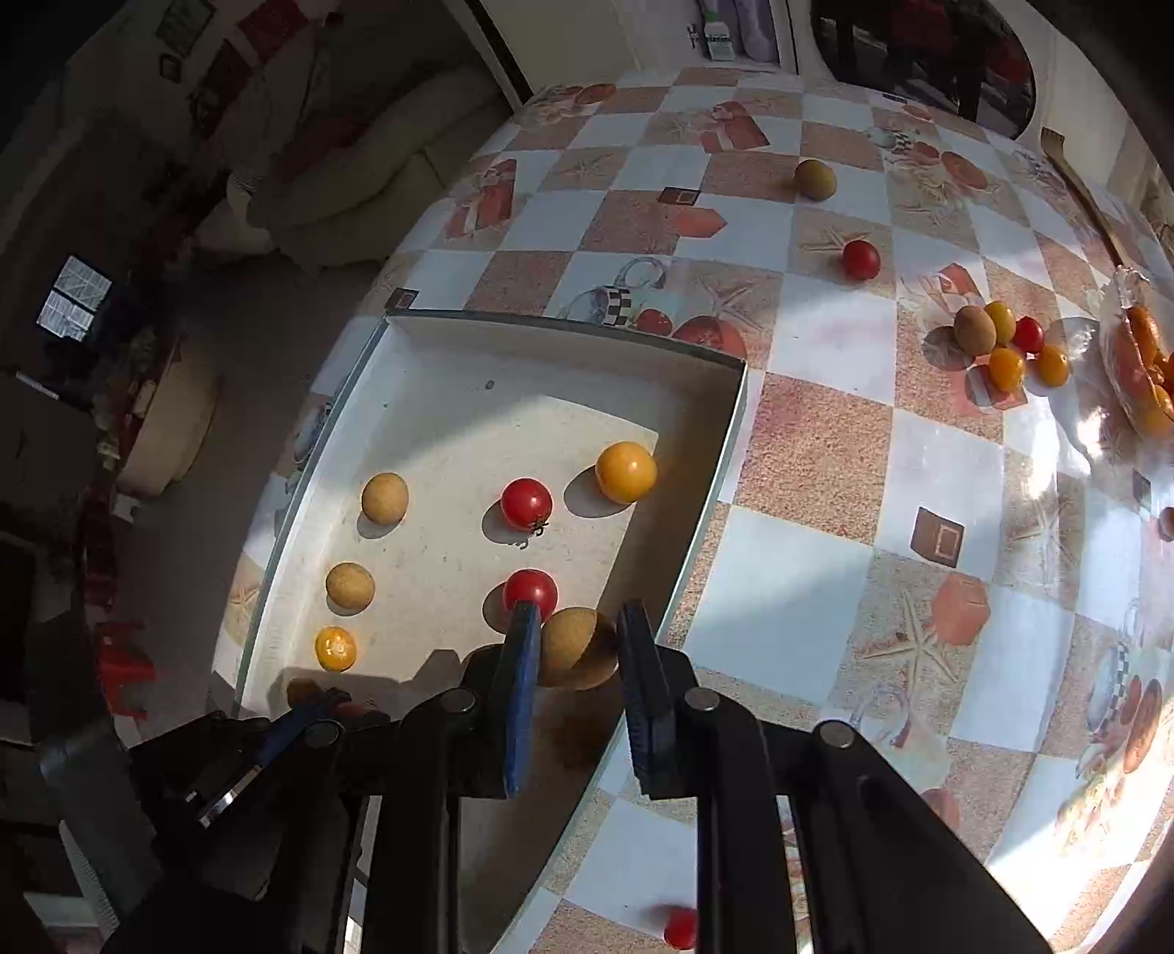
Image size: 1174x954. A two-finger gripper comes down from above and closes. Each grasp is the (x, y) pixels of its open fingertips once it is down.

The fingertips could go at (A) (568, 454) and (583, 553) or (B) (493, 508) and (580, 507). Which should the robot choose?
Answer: B

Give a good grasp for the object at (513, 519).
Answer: [[494, 517], [579, 503]]

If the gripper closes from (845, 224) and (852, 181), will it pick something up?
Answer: No

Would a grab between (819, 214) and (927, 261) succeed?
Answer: No

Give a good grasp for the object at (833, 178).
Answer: [[764, 175], [866, 210]]

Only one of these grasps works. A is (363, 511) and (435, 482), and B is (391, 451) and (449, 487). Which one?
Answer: A

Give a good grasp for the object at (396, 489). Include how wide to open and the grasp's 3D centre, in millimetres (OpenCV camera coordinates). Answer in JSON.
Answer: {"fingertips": [[395, 466], [401, 547]], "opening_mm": 47, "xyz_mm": [-95, 2, 228]}

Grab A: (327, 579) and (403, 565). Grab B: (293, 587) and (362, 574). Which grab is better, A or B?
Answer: A

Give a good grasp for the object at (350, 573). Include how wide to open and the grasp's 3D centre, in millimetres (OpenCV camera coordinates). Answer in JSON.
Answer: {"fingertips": [[323, 591], [410, 586]], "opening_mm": 69, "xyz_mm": [-115, 48, 221]}

